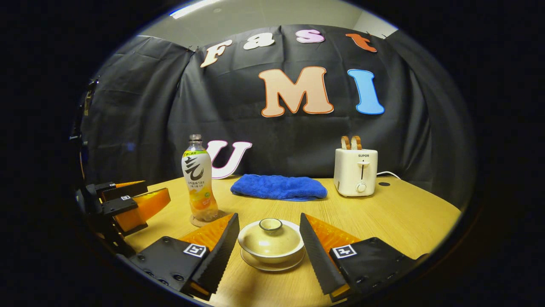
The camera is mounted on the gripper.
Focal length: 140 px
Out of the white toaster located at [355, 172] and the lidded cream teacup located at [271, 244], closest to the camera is the lidded cream teacup.
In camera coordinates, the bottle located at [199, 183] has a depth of 23.9 cm.
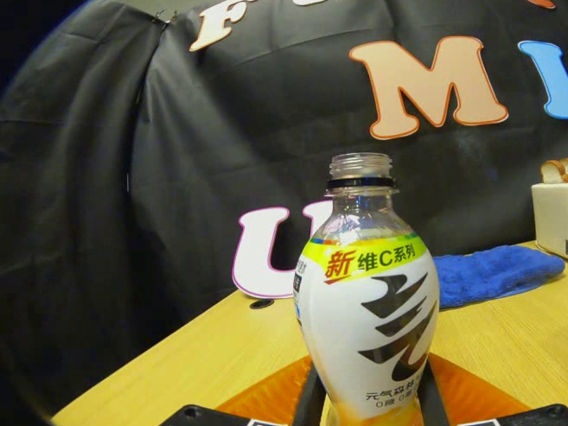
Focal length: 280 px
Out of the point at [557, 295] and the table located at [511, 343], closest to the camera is the table located at [511, 343].
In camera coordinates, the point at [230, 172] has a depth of 74.1 cm.
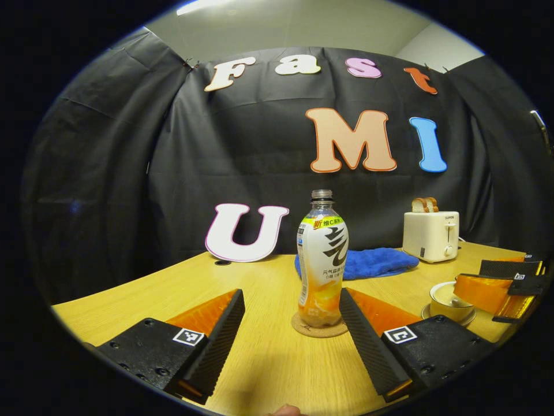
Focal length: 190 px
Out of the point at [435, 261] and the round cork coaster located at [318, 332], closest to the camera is the round cork coaster located at [318, 332].
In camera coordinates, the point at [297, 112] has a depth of 67.8 cm.
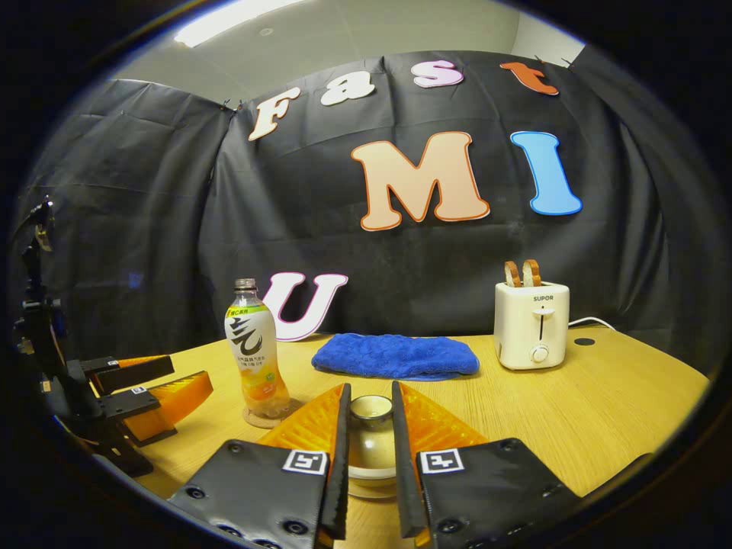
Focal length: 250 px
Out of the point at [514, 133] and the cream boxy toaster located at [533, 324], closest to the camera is the cream boxy toaster located at [533, 324].
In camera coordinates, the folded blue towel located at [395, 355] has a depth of 45.8 cm.
